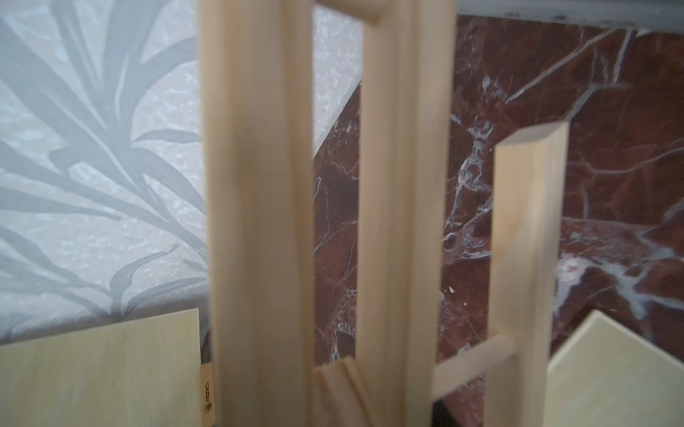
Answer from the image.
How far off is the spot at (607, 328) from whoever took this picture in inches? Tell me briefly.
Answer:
Around 6.4 inches.
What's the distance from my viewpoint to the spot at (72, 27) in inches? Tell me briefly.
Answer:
About 9.0 inches from the camera.
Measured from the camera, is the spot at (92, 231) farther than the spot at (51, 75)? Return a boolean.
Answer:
True
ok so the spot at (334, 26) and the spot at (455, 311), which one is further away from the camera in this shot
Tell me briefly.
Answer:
The spot at (334, 26), by depth.
